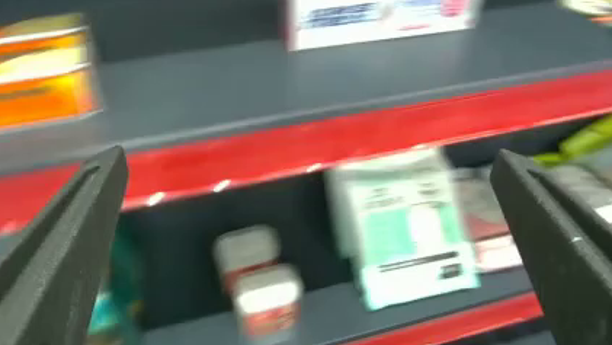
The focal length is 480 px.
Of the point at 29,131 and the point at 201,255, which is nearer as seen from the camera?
the point at 29,131

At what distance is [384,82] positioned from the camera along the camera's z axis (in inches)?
16.35

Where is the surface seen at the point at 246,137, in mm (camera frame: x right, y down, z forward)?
(-46, -26, 367)

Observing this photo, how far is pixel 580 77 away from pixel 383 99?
0.593ft

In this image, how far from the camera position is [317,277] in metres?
0.76

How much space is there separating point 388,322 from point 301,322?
0.417 ft

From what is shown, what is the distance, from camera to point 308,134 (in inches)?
14.93

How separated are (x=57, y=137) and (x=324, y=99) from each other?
21.3 cm

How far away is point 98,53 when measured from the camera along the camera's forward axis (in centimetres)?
47.4

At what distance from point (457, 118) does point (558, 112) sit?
0.322 ft

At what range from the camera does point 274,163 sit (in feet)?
1.24

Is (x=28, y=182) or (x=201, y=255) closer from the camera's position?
(x=28, y=182)

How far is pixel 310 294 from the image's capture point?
28.93 inches

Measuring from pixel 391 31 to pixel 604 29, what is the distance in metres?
0.21

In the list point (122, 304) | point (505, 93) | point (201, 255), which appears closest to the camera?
point (505, 93)

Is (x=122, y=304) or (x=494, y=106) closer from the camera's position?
(x=494, y=106)

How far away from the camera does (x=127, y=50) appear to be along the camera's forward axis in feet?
1.57

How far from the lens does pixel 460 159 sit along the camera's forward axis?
0.96 metres

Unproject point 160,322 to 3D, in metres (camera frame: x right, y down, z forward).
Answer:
(-0.216, 0.224, 0.696)

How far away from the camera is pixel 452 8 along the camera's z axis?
47.7 centimetres

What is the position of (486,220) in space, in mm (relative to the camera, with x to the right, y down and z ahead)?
(298, 80, 808)

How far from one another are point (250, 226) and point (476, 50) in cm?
46.8

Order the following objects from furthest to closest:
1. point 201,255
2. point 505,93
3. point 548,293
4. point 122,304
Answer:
point 201,255 → point 122,304 → point 505,93 → point 548,293
